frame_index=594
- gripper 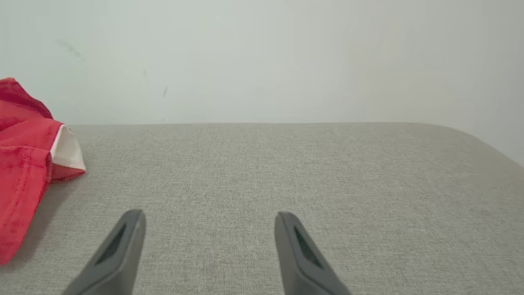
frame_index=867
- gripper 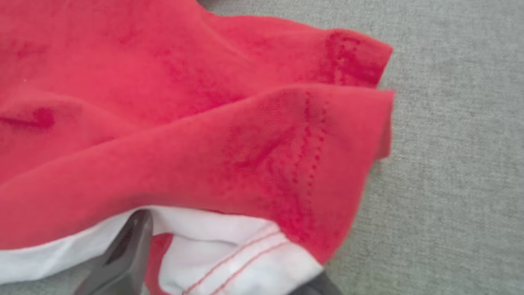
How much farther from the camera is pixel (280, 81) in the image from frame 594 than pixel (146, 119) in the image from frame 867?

19.0 inches

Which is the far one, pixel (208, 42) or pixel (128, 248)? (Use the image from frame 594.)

Pixel (208, 42)

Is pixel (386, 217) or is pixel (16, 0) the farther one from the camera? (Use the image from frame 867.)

Pixel (16, 0)

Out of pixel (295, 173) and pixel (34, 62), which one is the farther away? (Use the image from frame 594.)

Pixel (34, 62)

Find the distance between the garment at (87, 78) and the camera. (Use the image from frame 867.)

About 5.3 inches

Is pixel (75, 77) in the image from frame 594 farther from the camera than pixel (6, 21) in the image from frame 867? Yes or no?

Yes

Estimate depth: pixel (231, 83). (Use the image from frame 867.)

About 4.8 inches

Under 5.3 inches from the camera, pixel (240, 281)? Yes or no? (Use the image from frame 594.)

No

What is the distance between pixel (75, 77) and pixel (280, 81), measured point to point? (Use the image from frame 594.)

About 14.4 inches

